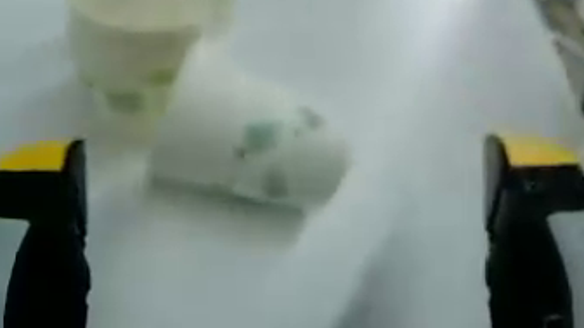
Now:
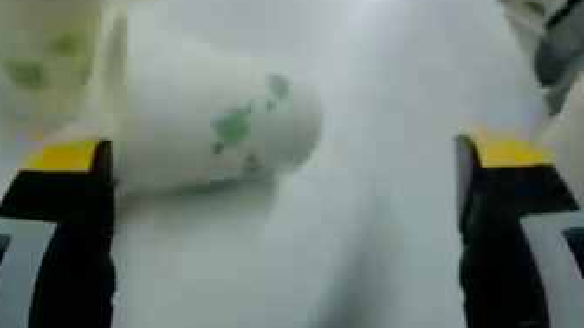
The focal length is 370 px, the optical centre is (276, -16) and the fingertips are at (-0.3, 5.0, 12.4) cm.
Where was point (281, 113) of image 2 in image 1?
[309, 146]
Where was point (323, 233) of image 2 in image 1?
[344, 261]
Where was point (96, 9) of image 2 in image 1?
[186, 49]
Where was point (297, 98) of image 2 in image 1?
[325, 134]
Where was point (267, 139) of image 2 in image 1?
[295, 170]
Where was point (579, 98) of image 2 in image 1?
out of view
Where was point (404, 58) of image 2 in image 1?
[453, 92]
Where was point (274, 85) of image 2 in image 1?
[305, 118]
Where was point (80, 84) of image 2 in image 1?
[163, 109]
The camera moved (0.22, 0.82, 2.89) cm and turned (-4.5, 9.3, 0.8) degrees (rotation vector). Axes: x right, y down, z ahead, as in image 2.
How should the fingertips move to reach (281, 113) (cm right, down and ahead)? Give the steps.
In image 1: (309, 146)
Lens distortion: too large to triangulate
Estimated depth ≈ 13.7 cm
Right of the camera ≈ 0.2 cm
Down from the camera ≈ 5.0 cm
From the fingertips = (right, down, depth) − fingertips = (0.2, 5.0, 13.7) − (-0.3, 5.0, 12.4) = (0.5, 0.0, 1.3) cm
Would the fingertips close on that exact spot? maybe
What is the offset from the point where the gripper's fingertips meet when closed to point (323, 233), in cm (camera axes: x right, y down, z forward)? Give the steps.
In image 1: (344, 261)
Lens distortion: too large to triangulate
Estimated depth ≈ 14.1 cm
Right of the camera ≈ 2.1 cm
Down from the camera ≈ 11.4 cm
From the fingertips = (right, down, depth) − fingertips = (2.1, 11.4, 14.1) − (-0.3, 5.0, 12.4) = (2.4, 6.4, 1.7) cm
Would the fingertips close on that exact spot? no
